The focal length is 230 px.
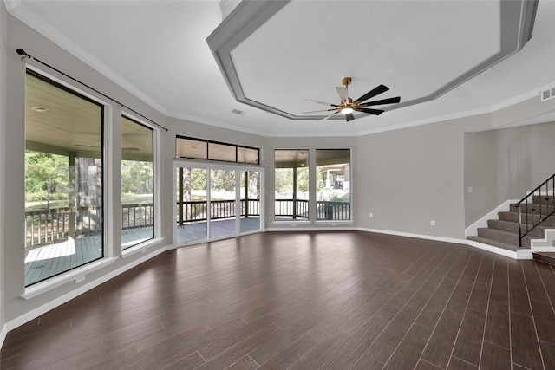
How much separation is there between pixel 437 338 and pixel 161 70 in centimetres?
481

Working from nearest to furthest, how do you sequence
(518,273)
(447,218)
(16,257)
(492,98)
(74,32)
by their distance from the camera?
(16,257), (74,32), (518,273), (492,98), (447,218)

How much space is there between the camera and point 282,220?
7008 millimetres

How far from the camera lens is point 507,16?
238cm

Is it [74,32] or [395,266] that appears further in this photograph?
[395,266]

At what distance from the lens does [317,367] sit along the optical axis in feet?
5.58

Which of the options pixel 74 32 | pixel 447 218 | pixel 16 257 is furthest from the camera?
pixel 447 218

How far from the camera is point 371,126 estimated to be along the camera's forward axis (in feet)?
21.5

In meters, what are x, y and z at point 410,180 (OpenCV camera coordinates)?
(3.53, -0.12, 6.04)

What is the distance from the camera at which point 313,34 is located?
2660 mm

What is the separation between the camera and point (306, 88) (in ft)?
13.8

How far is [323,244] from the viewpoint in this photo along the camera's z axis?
208 inches

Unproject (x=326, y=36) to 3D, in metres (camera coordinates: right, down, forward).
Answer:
(0.58, -1.77, 2.71)

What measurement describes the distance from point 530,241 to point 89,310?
7.01 meters

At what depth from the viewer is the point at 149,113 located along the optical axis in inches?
175

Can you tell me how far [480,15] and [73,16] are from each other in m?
4.30

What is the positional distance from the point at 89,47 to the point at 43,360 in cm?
334

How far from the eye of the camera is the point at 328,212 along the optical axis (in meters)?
7.09

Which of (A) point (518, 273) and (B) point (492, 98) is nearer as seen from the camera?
(A) point (518, 273)

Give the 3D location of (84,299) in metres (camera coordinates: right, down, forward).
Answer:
(-2.35, 1.39, 2.77)

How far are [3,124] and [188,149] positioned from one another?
344 cm

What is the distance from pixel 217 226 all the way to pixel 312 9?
5.25 m
